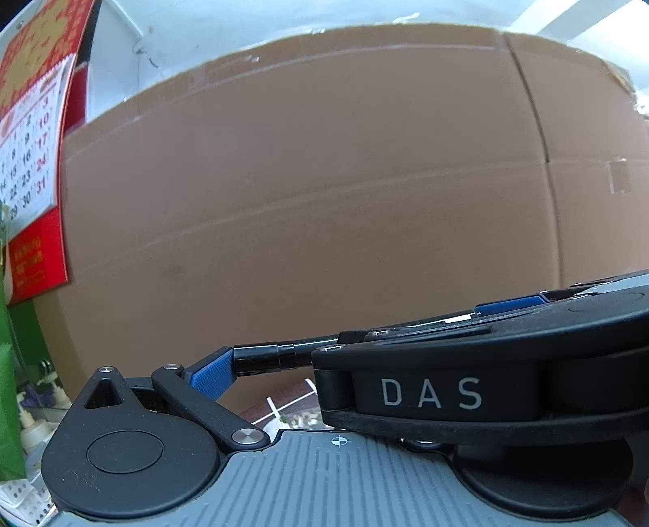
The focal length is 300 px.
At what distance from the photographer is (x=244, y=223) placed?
0.254 m

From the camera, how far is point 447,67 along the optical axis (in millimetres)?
236

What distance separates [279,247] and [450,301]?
0.165m

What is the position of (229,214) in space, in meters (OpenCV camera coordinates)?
(-0.095, -0.054, 0.252)

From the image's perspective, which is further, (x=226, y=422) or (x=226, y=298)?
(x=226, y=298)

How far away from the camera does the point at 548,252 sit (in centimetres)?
27.5

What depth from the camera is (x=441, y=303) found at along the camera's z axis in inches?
10.80

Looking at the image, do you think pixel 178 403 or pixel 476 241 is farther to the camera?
pixel 476 241

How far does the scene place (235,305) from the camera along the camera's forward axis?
0.870 ft

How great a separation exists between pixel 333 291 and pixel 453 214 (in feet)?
0.428

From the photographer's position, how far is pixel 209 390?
10.6 centimetres

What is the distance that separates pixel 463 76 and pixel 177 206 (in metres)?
0.308

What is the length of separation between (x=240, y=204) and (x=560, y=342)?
0.256 m

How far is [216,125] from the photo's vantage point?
240mm

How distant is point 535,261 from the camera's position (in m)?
0.275

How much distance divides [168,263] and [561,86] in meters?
0.492

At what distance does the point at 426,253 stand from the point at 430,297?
0.042m

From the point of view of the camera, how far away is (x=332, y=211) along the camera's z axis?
0.255 meters

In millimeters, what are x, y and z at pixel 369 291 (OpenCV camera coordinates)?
(28, 14, 268)

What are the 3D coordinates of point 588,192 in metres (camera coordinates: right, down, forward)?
(0.311, -0.103, 0.269)

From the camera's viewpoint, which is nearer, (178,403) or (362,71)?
(178,403)
